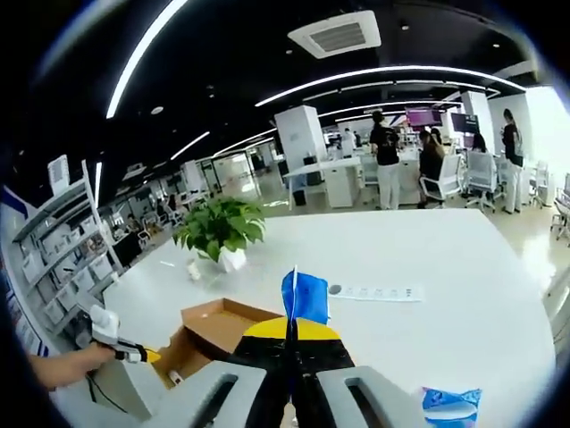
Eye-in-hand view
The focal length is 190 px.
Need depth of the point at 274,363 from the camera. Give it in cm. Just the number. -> 5.9
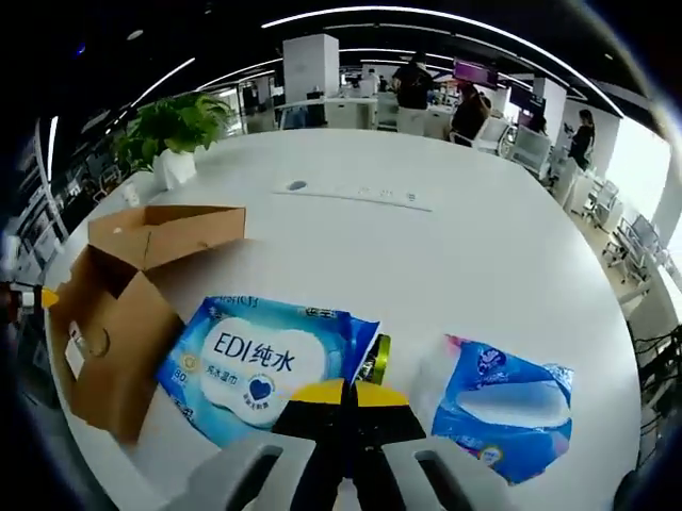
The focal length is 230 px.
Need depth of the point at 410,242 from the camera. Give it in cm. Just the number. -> 28.1
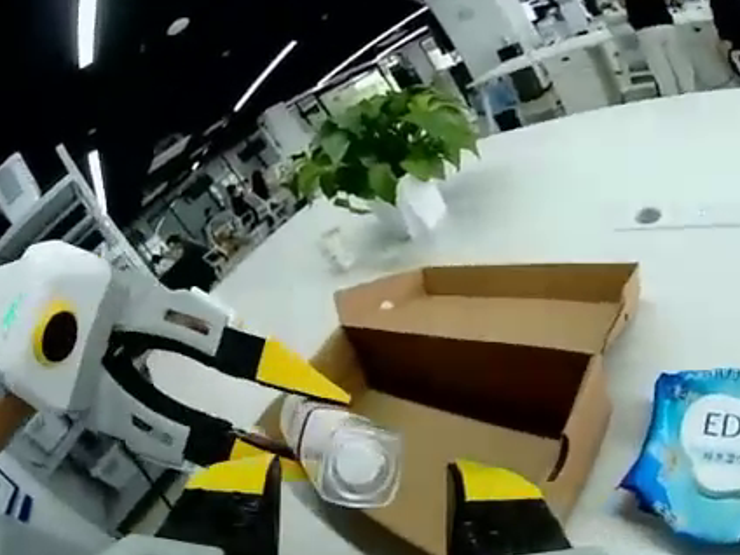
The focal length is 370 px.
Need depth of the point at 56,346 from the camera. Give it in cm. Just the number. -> 11.1
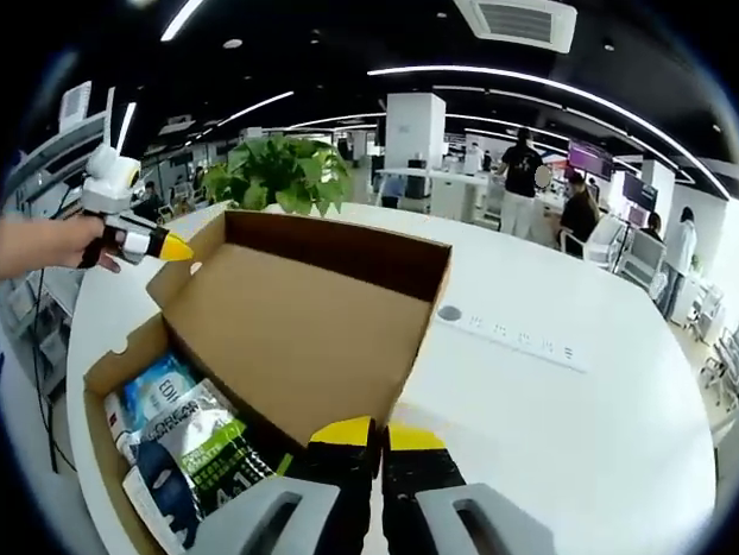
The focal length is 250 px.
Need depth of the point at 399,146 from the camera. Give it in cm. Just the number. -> 504.3
